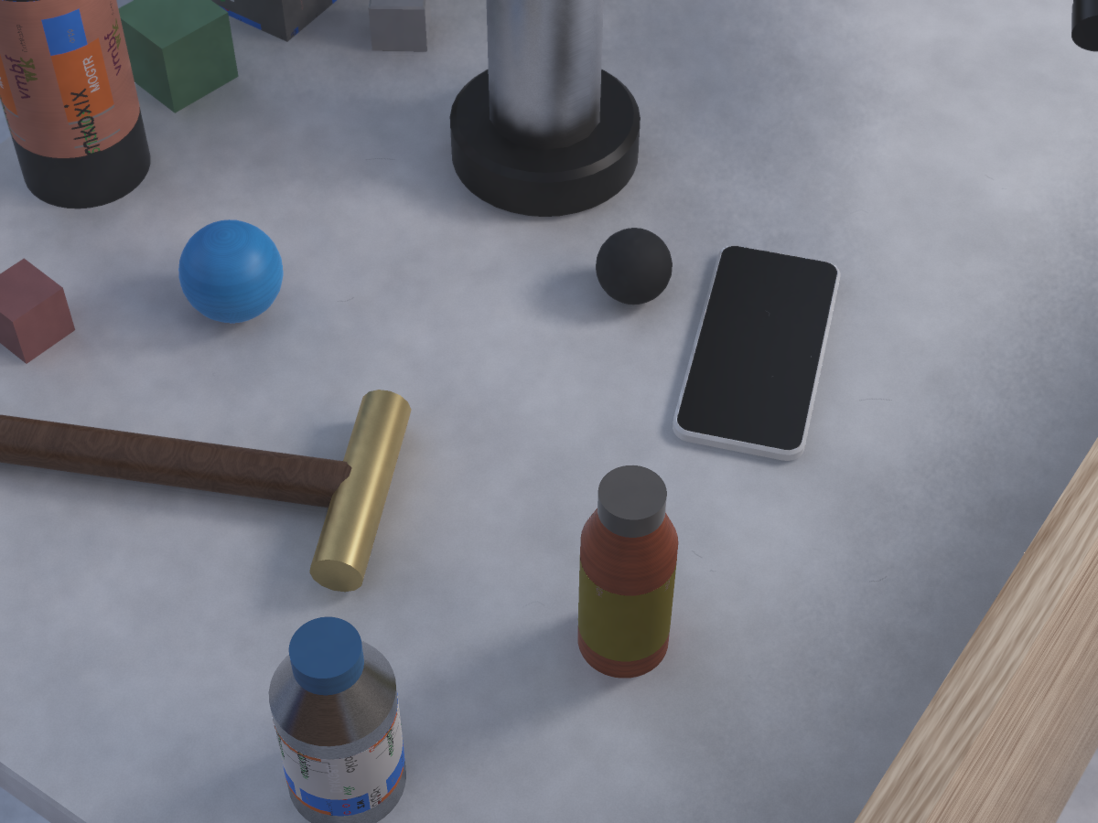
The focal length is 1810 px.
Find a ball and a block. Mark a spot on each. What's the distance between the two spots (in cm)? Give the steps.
Ball: at (634, 266), depth: about 98.9 cm
Block: at (178, 48), depth: about 109.6 cm
Difference across the image: about 30.5 cm
Depth difference = 109.6 - 98.9 = 10.7 cm
Total distance = sqrt(difference across the image^2 + depth difference^2) = sqrt(30.5^2 + 10.7^2) = 32.3 cm
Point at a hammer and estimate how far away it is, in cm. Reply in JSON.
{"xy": [243, 473], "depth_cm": 91.3}
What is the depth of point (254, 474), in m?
0.913
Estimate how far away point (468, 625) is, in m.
0.883
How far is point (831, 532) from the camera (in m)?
0.919
